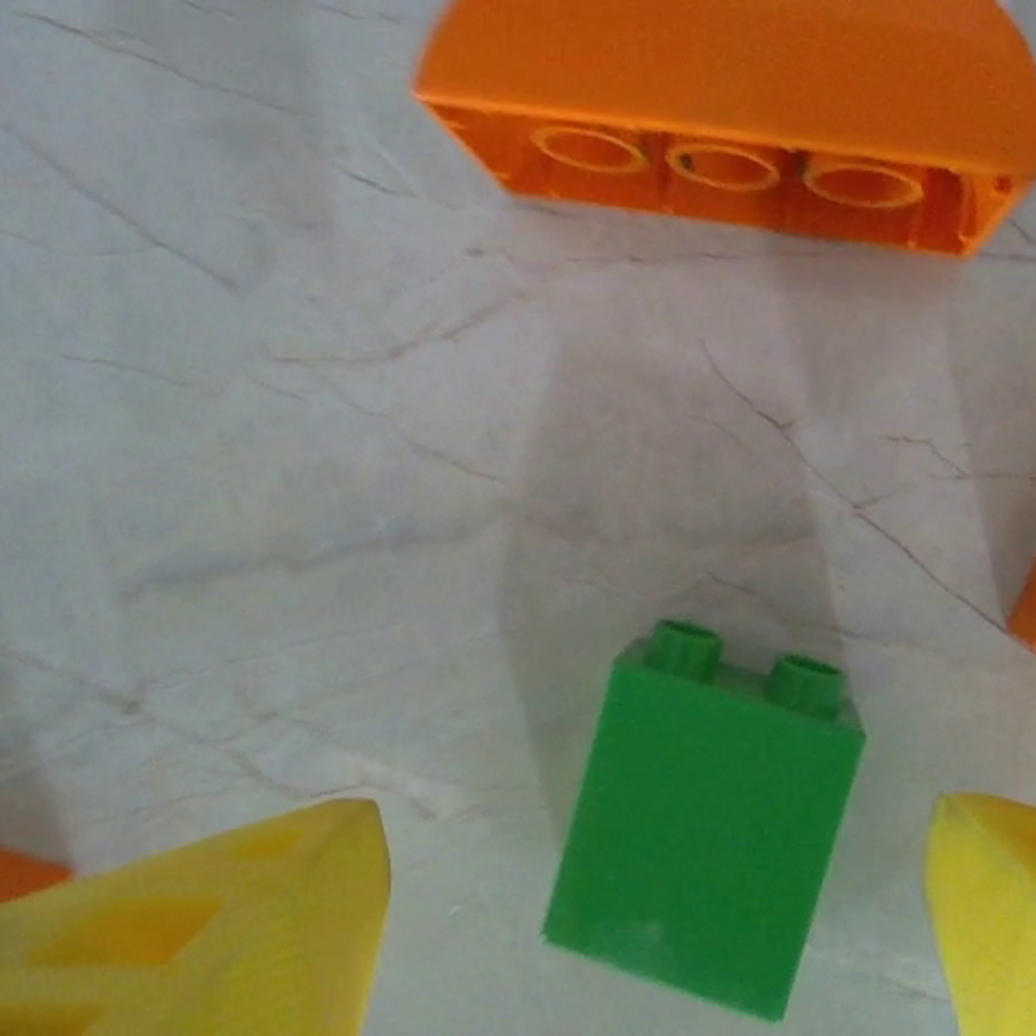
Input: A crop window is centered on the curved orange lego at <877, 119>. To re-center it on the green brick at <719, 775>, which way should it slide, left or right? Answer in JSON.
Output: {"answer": "left"}
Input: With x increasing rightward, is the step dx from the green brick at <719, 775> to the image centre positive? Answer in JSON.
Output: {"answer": "no"}
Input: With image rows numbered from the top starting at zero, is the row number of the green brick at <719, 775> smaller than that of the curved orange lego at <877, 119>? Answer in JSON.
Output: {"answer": "no"}
